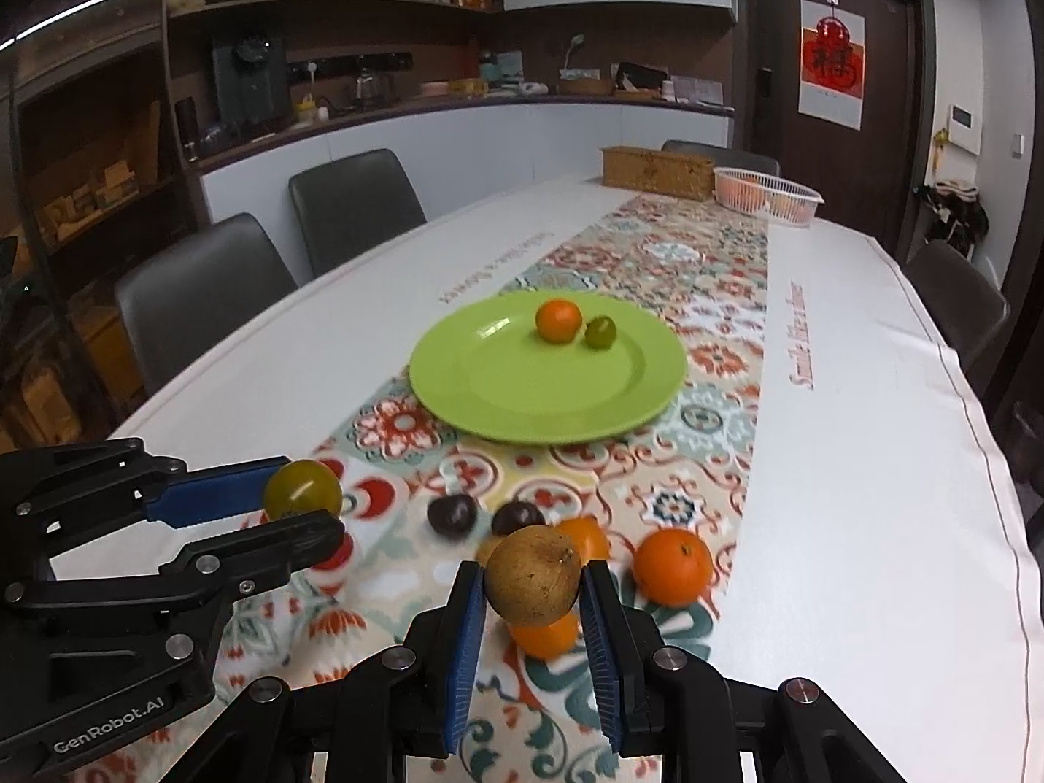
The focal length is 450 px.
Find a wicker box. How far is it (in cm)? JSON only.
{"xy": [633, 168], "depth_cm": 87.5}
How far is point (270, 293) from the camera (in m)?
0.793
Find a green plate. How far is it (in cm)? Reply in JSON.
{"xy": [483, 369], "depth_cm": 36.1}
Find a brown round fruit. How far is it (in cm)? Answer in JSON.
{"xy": [532, 573], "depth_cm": 10.8}
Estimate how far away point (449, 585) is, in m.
0.229
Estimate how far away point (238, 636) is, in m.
0.201
